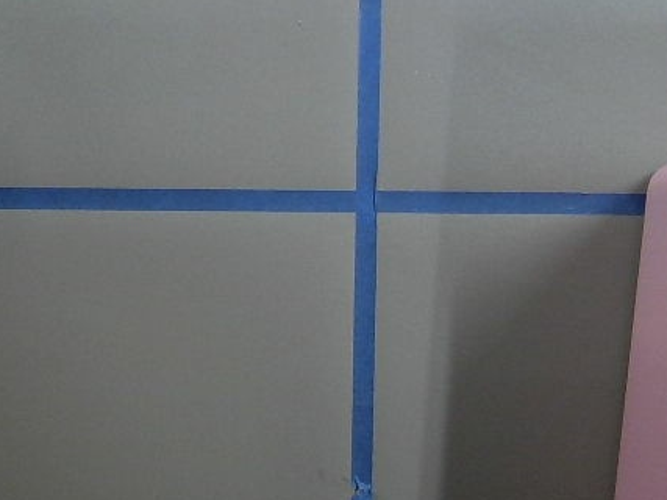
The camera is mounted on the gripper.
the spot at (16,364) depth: 0.321 meters.
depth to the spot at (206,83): 0.323 meters.
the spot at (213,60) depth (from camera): 0.323 meters.
